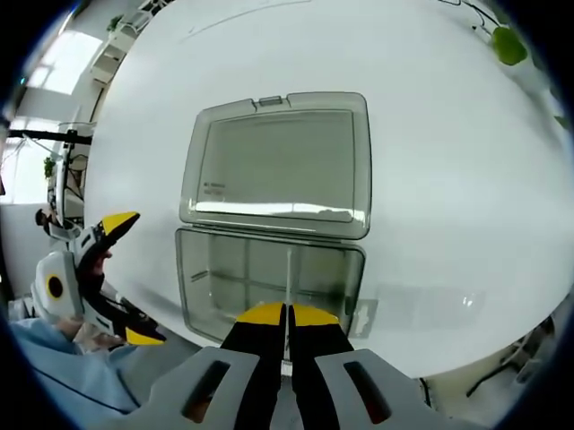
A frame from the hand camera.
Give me the depth of the box at (225, 270). Use centimeters. Tell me briefly. 19.7 cm, roughly.
How far back from the lens is point (375, 119) in centimeters? Tell me briefly. It's 14.8 cm away.
How far is point (420, 279) from where the picture was taken in centimeters? Tell me briefly. About 14.4 cm from the camera.
How much distance separates the camera from point (200, 314) in centimeters? Tell me briefly. Roughly 18.0 cm.
Camera-to-point (395, 221) range in centimeters? Tell me briefly. 15.0 cm.
What is the range offset of point (270, 203) behind point (369, 305) in centimeters? Tell me briefly. Point (270, 203) is farther by 3.2 cm.
How much distance separates the camera from point (386, 97) in centimeters? Tell me briefly. 14.2 cm or so.
